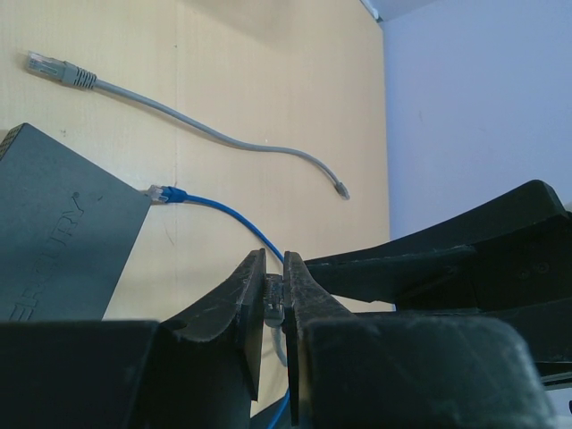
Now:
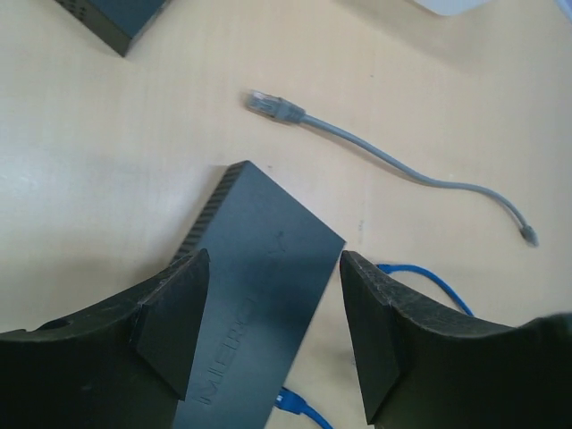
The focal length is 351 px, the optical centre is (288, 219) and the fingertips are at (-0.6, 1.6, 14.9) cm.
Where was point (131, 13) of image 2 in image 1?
out of view
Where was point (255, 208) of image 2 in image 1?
[41, 170]
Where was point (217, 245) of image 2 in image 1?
out of view
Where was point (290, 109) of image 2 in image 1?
[79, 74]
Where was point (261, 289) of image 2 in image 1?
[59, 246]
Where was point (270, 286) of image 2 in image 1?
[69, 243]
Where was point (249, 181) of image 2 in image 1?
[31, 145]
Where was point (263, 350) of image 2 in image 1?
[70, 303]
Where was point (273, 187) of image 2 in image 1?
[62, 150]
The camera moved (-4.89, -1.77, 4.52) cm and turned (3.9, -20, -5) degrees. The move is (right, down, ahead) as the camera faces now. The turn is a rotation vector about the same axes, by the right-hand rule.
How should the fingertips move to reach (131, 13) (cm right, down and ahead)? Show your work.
In image 1: out of view, so can't triangulate
Depth by eye: about 17.5 cm
Right of the camera = (x - centre x) * depth / focal length = (131 - 288) * 17.5 / 351 = -7.8 cm
Down from the camera = (y - centre y) * depth / focal length = (13 - 219) * 17.5 / 351 = -10.3 cm
From the fingertips = (right, down, depth) - fingertips = (-7.8, -10.3, 17.5) - (-0.6, 1.6, 14.9) = (-7.2, -11.9, 2.6) cm
Would the fingertips close on that exact spot? no
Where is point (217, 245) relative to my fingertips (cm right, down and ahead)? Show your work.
In image 1: out of view, so can't triangulate
Depth by eye: about 20.1 cm
Right of the camera = (x - centre x) * depth / focal length = (217 - 288) * 20.1 / 351 = -4.1 cm
Down from the camera = (y - centre y) * depth / focal length = (245 - 219) * 20.1 / 351 = 1.5 cm
From the fingertips = (right, down, depth) - fingertips = (-4.1, 1.5, 20.1) - (-0.6, 1.6, 14.9) = (-3.5, -0.1, 5.2) cm
Would the fingertips close on that exact spot? no
